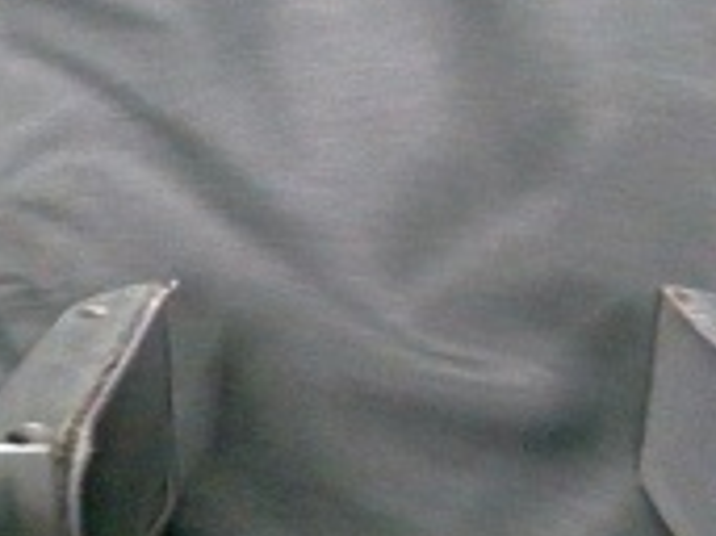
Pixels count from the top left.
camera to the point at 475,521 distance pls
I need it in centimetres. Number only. 9.5
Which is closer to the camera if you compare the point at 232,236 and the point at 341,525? point at 341,525
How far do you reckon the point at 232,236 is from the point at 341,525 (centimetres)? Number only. 4.0
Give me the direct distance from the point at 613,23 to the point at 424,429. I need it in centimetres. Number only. 7.2
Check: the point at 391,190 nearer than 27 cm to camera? Yes.
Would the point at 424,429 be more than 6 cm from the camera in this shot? Yes.
